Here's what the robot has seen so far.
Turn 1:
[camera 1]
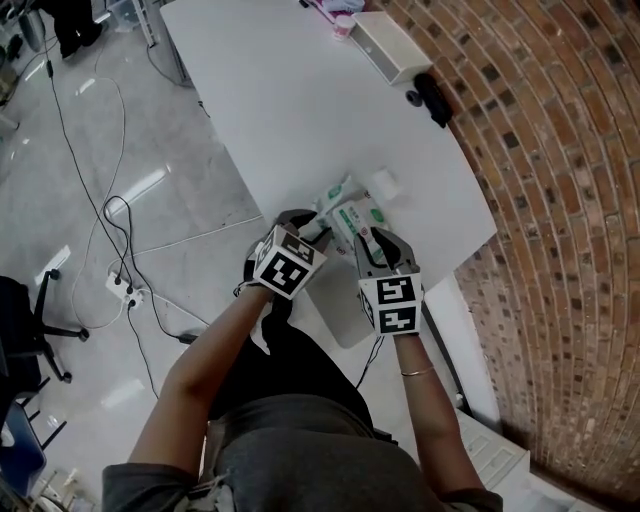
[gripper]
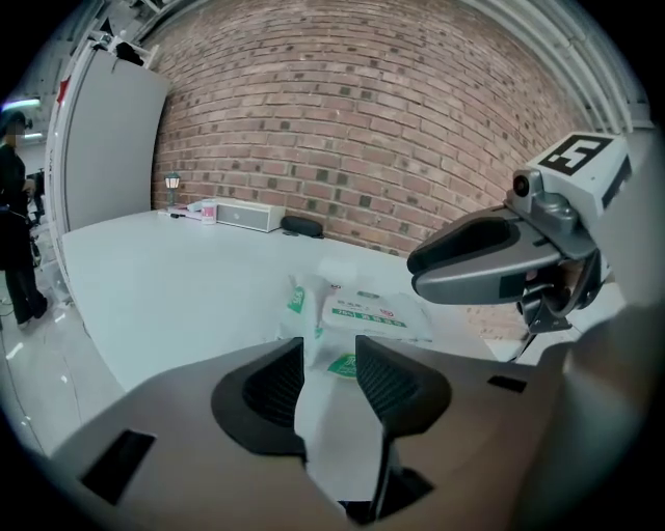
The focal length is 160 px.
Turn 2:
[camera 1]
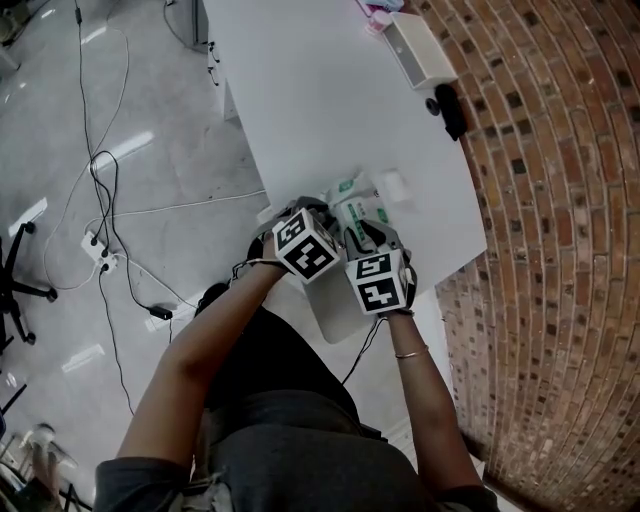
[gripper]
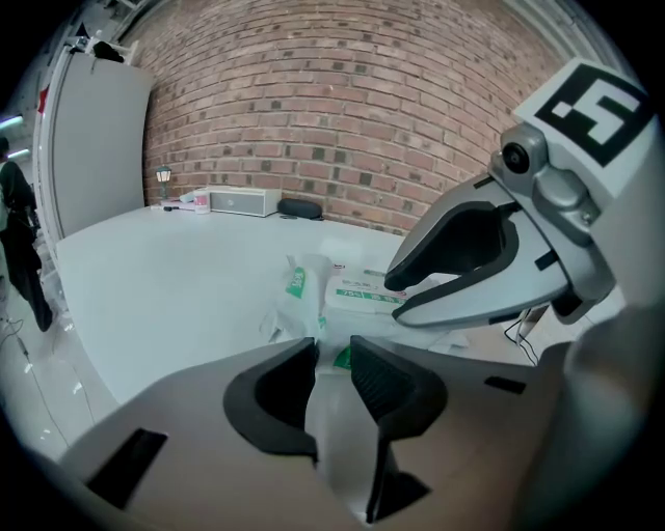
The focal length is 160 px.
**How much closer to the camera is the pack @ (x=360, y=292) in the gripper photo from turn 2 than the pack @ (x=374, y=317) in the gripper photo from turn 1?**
2.1 cm

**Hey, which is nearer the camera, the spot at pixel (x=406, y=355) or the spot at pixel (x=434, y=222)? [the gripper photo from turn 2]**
the spot at pixel (x=406, y=355)

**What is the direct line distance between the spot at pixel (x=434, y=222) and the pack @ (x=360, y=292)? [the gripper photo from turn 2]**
~8.2 cm

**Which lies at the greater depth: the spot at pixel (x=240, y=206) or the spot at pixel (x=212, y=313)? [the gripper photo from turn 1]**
the spot at pixel (x=240, y=206)

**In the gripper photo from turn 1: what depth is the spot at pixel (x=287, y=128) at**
~47.0 cm

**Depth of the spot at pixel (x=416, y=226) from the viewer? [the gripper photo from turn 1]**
~56.3 cm

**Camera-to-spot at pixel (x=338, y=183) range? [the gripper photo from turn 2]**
~51.6 cm

